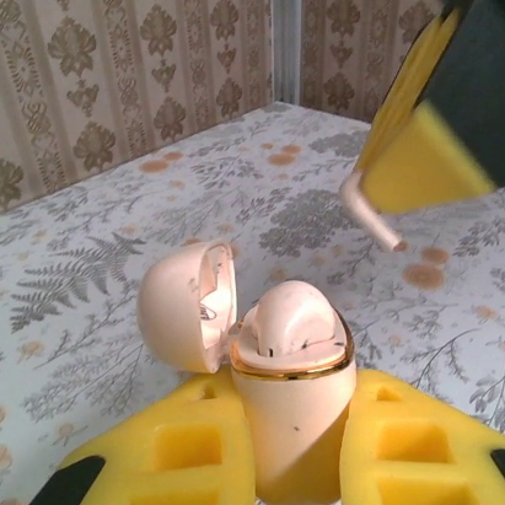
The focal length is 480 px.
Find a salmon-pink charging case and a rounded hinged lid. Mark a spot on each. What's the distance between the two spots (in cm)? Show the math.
Salmon-pink charging case: at (290, 348), depth ≈ 7.9 cm
Rounded hinged lid: at (187, 305), depth ≈ 7.6 cm
Offset in the image plane ≈ 1.8 cm
Depth offset = 7.9 − 7.6 = 0.3 cm
Straight-line distance = √(offset in the image plane² + depth offset²) = √(1.8² + 0.3²) = 1.8 cm
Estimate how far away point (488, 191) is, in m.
0.143
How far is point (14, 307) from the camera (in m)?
0.427
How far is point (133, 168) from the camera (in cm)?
67.0
